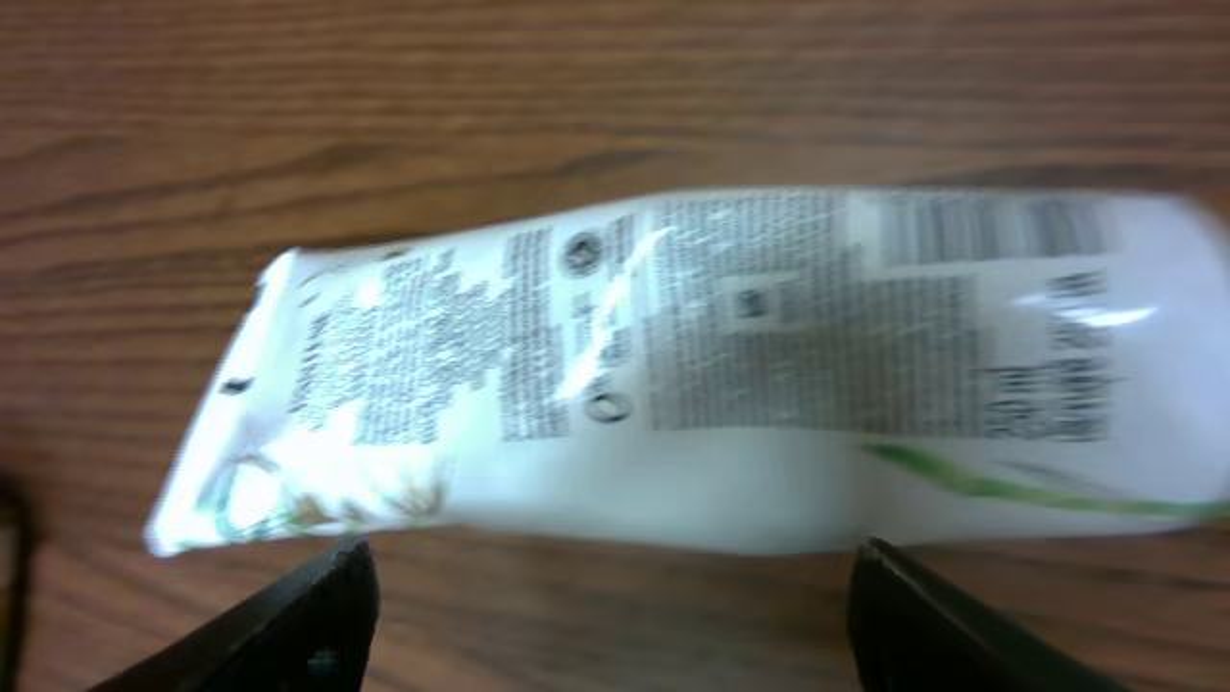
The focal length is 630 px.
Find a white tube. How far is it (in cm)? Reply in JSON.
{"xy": [775, 368], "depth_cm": 11.4}
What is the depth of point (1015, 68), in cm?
12.2
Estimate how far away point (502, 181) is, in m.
0.151
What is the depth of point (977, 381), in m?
0.106
